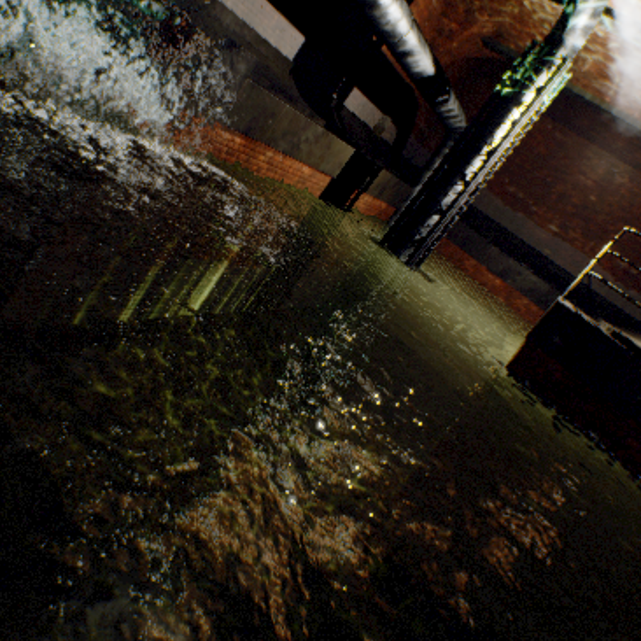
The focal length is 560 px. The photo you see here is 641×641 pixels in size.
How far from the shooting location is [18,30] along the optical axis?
4647mm

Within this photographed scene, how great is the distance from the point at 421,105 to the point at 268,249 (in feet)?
32.1

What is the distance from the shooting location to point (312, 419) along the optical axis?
12264mm

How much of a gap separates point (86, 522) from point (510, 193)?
17348 mm

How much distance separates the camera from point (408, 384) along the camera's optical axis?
17.9m

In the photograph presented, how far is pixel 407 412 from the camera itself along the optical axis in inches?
606

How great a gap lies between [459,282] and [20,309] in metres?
14.1

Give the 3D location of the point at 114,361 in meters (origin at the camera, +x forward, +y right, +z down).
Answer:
(8.54, -3.18, 0.62)

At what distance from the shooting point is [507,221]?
19.7 metres

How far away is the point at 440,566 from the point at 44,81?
328 inches

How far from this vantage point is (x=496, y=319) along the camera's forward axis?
17938mm

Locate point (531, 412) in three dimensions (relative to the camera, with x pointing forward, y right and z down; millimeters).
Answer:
(8218, 2937, 1260)

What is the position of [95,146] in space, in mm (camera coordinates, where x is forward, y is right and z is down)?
(6000, -2534, -1956)

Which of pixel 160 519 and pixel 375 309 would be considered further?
pixel 375 309

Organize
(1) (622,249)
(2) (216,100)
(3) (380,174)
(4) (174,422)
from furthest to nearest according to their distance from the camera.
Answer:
1. (1) (622,249)
2. (3) (380,174)
3. (4) (174,422)
4. (2) (216,100)

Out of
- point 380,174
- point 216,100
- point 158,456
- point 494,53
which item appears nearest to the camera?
point 216,100

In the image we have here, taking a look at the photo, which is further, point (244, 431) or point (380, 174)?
point (380, 174)

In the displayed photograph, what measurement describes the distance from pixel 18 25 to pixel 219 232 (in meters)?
4.92

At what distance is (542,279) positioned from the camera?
18093mm

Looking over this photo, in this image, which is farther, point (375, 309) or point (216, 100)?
point (375, 309)

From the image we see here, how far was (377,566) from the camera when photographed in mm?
8694

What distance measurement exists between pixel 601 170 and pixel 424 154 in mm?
5861

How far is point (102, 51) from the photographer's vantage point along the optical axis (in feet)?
17.6
